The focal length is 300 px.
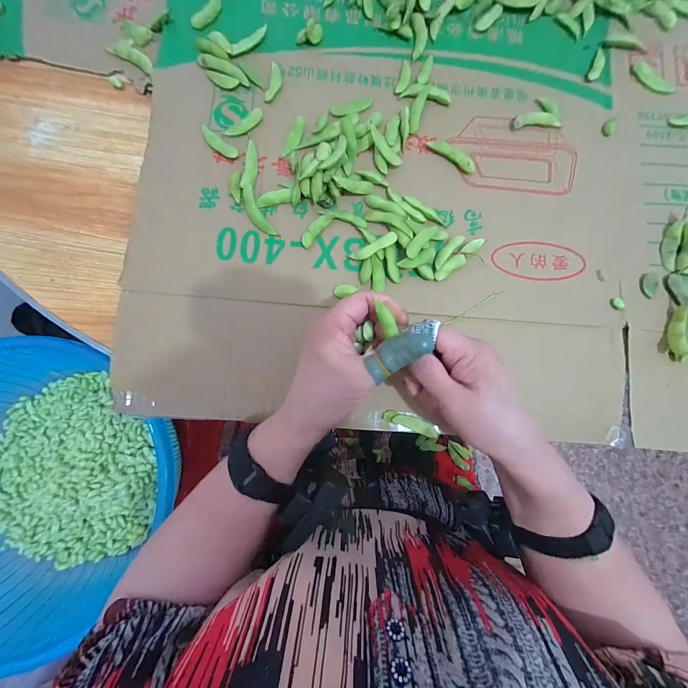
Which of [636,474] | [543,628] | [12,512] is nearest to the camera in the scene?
[543,628]

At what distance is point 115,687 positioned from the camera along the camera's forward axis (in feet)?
0.562

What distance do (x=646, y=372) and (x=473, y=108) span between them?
33.0 cm

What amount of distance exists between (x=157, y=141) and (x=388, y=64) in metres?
0.261

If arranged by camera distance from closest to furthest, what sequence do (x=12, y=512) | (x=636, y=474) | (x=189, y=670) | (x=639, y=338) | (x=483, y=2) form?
(x=189, y=670) < (x=639, y=338) < (x=483, y=2) < (x=12, y=512) < (x=636, y=474)

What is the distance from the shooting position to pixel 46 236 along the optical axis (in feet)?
0.988

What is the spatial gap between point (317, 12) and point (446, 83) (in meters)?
0.164

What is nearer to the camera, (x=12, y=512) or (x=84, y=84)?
(x=84, y=84)

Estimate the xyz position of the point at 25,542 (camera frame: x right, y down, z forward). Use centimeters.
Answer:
(-51.0, 31.8, 47.9)

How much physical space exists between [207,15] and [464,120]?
29.7 centimetres

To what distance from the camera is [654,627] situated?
0.757ft

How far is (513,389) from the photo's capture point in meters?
0.218

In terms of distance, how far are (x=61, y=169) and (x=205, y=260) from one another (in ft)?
0.617

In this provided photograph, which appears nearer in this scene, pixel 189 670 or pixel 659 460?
pixel 189 670

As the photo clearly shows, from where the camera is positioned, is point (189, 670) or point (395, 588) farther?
point (395, 588)

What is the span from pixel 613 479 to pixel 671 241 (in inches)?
39.46

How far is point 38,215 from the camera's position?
0.307m

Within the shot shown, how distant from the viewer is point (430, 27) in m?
0.334

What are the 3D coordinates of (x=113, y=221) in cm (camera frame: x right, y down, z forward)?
(-23.5, -12.6, 30.6)

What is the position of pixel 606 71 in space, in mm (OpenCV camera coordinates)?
(295, -306, 336)

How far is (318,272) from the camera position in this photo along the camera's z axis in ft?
1.001

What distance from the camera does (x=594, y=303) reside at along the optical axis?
1.001ft

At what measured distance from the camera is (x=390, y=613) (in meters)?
0.203
